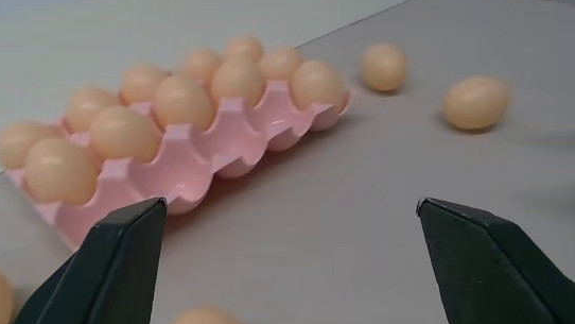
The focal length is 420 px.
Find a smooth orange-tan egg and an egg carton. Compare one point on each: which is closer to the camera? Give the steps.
Smooth orange-tan egg: at (63, 171), depth ≈ 23.3 cm
Egg carton: at (277, 126), depth ≈ 26.5 cm
Compare the depths: 23.3 < 26.5
Answer: smooth orange-tan egg
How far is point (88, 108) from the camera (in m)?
0.279
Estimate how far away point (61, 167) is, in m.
0.234
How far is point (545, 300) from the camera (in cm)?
6.2
